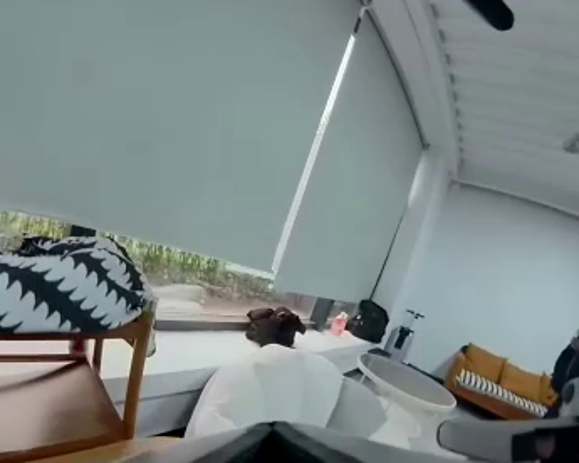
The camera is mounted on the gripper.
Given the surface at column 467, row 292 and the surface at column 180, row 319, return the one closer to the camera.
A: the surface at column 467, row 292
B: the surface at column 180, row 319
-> B
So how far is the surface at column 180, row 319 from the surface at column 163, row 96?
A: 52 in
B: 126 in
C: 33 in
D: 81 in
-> C
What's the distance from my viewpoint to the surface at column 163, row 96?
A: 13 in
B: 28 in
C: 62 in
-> B
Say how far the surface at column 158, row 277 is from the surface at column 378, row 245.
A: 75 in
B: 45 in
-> A
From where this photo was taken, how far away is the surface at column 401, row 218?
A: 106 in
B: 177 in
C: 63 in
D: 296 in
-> A
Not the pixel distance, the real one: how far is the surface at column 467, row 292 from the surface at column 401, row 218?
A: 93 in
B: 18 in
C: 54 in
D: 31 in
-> C
